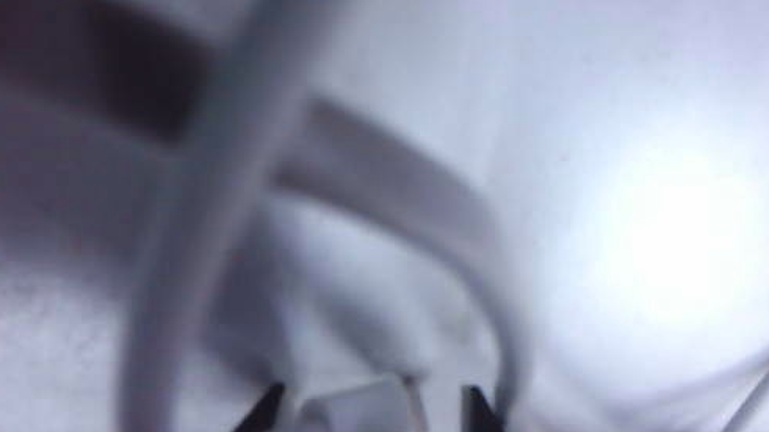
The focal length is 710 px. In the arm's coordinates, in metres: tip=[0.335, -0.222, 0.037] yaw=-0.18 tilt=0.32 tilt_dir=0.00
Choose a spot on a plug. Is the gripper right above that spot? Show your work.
Plug: pixel (362, 418)
Where the gripper would land: (360, 342)
Offset right in the image ≈ 0.000 m
Offset up in the image ≈ -0.010 m
Image right, in the arm's axes = (cos(yaw), sin(yaw)) = (cos(-0.18), sin(-0.18)) = (0.984, -0.179)
Image up, in the arm's axes = (-sin(yaw), cos(yaw)) = (0.179, 0.984)
Move = offset right × image right + offset up × image up = 0.000 × (0.984, -0.179) + (-0.010) × (0.179, 0.984) = (-0.002, -0.010) m
Goal = tip + move = (0.335, -0.222) + (-0.002, -0.010) = (0.333, -0.232) m
Distance to move = √((-0.002)² + (-0.010)²) = 0.010 m
Lined up (within 0.02 m)? 0.010 < 0.02, so yes
